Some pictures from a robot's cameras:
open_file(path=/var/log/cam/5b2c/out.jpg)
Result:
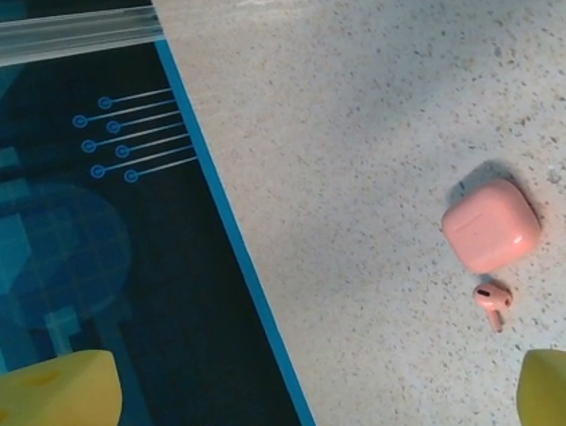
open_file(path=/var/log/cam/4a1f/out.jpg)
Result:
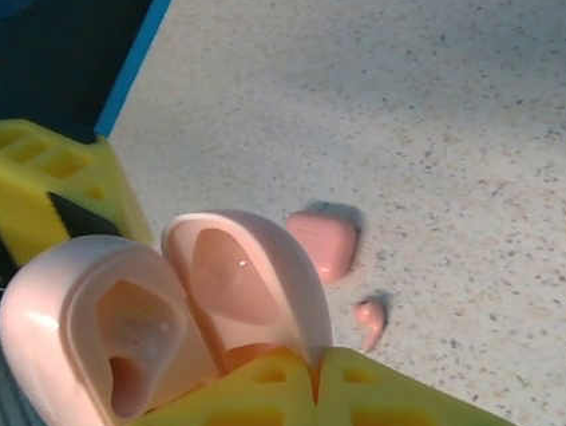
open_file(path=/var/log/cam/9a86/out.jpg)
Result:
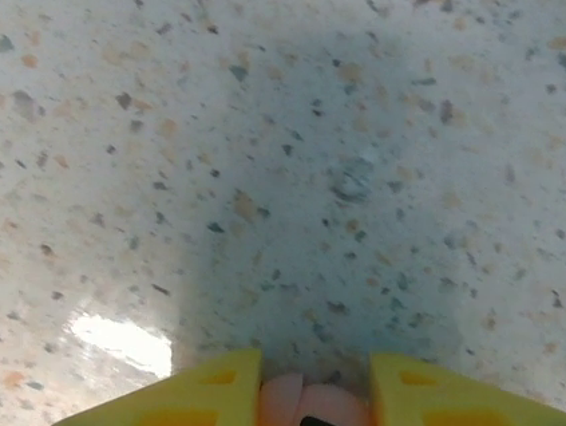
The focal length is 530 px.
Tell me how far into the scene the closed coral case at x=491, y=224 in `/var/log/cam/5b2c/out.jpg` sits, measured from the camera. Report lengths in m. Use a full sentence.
The camera is separated from the closed coral case at x=491, y=224 in `/var/log/cam/5b2c/out.jpg` by 0.281 meters.
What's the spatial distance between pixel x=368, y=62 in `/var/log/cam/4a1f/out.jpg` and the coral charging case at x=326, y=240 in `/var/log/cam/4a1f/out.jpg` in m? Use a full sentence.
The coral charging case at x=326, y=240 in `/var/log/cam/4a1f/out.jpg` lies at a distance from pixel x=368, y=62 in `/var/log/cam/4a1f/out.jpg` of about 0.145 meters.
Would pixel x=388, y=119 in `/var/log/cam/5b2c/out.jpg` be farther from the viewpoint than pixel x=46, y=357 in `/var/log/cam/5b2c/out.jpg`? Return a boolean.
false
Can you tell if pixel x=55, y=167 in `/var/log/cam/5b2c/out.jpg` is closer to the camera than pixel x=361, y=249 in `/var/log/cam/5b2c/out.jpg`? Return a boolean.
false
